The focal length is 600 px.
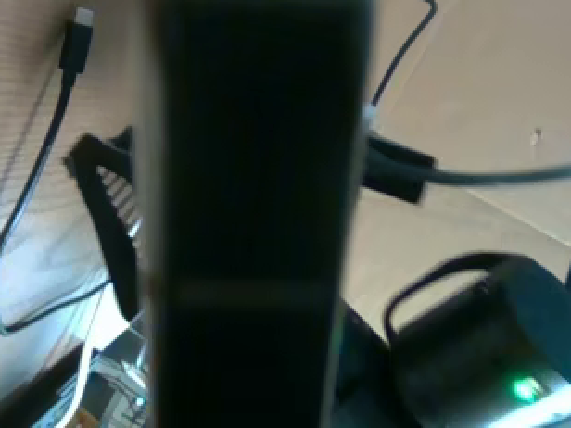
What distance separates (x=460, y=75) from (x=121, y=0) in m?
0.696

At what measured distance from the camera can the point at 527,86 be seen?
0.895m

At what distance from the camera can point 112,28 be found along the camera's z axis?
315 millimetres

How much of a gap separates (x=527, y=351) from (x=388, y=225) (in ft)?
2.460

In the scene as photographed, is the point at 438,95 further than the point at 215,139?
Yes

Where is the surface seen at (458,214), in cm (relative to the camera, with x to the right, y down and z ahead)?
(25.9, 0.0, 94.2)

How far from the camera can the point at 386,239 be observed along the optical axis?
3.155 ft

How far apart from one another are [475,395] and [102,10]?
241 mm

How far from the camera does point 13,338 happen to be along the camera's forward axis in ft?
1.392

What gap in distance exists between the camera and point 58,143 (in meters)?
0.327

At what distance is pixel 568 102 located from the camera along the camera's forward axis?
2.918 ft

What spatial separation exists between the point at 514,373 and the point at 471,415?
2.5 centimetres

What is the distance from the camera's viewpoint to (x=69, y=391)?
1.936ft

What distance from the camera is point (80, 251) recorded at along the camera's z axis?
1.529 feet

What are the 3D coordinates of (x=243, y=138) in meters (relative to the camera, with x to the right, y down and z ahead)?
(-0.003, -0.006, 0.045)

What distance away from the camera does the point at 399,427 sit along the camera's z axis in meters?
0.248

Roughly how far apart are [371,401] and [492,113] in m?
0.745

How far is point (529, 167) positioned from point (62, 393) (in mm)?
707

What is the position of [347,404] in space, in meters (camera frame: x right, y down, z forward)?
(0.025, 0.079, 0.253)
